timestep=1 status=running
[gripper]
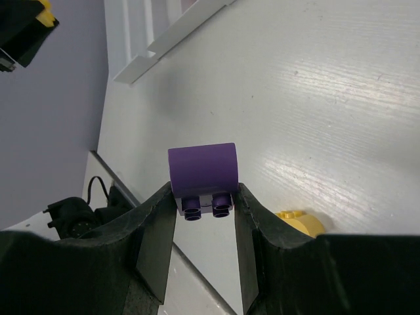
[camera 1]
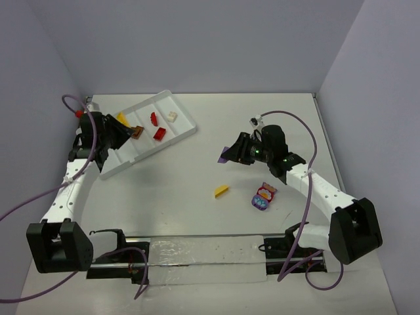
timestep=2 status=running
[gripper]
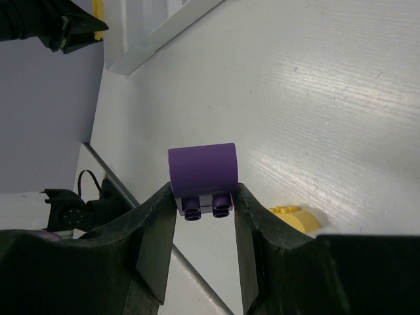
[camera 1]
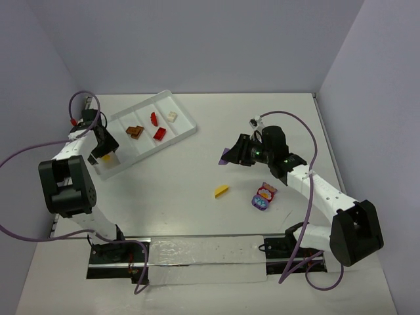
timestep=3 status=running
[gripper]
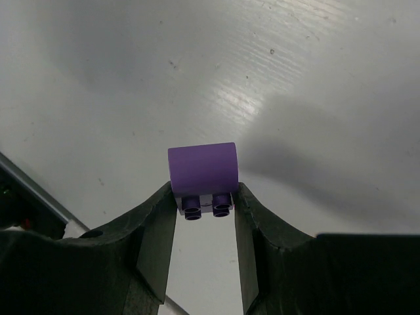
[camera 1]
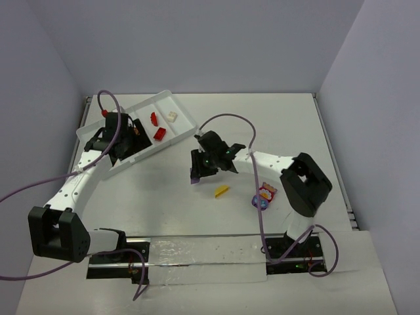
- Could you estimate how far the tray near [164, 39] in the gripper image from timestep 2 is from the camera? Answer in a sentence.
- Relative to the camera, the tray near [164, 39] in the gripper image from timestep 2 sits at a depth of 44.1 cm.
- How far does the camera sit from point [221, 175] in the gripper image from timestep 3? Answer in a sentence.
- The camera sees point [221, 175] in the gripper image from timestep 3 at a depth of 12.6 cm.
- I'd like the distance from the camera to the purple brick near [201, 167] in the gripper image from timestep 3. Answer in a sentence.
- The purple brick near [201, 167] in the gripper image from timestep 3 lies at roughly 12.5 cm from the camera.
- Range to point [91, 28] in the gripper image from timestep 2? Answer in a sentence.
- The distance from the camera to point [91, 28] in the gripper image from timestep 2 is 44.7 cm.
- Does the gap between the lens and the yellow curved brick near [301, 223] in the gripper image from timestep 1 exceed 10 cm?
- Yes.
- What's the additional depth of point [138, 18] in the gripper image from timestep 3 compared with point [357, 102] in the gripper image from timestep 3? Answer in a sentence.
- Subtracting the depth of point [357, 102] in the gripper image from timestep 3 from that of point [138, 18] in the gripper image from timestep 3 gives 4.6 cm.
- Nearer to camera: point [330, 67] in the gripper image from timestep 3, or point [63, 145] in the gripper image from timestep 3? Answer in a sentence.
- In the comparison between point [330, 67] in the gripper image from timestep 3 and point [63, 145] in the gripper image from timestep 3, the closer to the camera is point [330, 67] in the gripper image from timestep 3.
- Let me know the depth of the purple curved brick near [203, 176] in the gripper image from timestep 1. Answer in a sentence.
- From where the picture was taken, the purple curved brick near [203, 176] in the gripper image from timestep 1 is about 12.1 cm away.
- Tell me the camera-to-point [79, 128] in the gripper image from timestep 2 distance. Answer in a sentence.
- The depth of point [79, 128] in the gripper image from timestep 2 is 73.4 cm.
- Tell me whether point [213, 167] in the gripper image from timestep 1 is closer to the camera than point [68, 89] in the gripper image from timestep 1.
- Yes.
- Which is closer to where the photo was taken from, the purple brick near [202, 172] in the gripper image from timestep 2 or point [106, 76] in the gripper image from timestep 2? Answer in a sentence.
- The nearer to the camera, of the purple brick near [202, 172] in the gripper image from timestep 2 and point [106, 76] in the gripper image from timestep 2, is the purple brick near [202, 172] in the gripper image from timestep 2.
